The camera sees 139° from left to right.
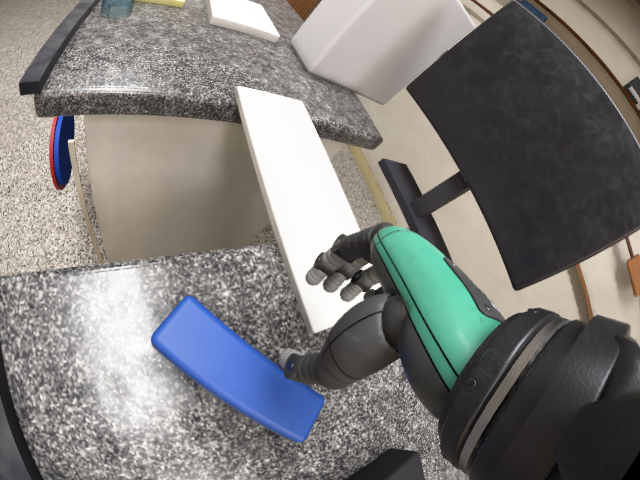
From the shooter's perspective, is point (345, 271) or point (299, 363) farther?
point (345, 271)

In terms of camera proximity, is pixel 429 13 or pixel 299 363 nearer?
pixel 299 363

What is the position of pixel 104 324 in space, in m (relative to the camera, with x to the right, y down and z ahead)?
(-0.209, 0.082, 0.188)

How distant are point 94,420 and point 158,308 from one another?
0.140 m

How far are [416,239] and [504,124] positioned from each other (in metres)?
0.477

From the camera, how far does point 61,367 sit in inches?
5.52

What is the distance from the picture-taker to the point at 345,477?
9.86 inches

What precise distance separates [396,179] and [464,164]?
0.181m

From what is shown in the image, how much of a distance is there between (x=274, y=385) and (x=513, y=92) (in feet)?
2.028

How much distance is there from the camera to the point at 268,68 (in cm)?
54.9

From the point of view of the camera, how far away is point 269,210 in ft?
1.183

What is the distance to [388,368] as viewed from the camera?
377 millimetres

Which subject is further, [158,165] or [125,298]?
[158,165]

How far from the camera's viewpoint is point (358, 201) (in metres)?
2.390

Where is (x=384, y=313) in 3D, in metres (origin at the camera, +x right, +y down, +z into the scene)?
(0.024, 0.028, 0.095)

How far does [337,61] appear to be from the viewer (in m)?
0.630

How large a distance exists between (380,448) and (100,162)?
2.515ft

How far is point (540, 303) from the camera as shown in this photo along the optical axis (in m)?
1.457

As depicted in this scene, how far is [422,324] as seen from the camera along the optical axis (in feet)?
0.256

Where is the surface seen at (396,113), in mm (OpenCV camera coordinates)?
(732, -1210, 2260)

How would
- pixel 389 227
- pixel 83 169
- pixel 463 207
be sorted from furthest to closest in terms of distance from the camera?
pixel 463 207
pixel 83 169
pixel 389 227

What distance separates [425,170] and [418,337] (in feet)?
7.633

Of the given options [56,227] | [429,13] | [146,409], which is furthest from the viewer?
[56,227]
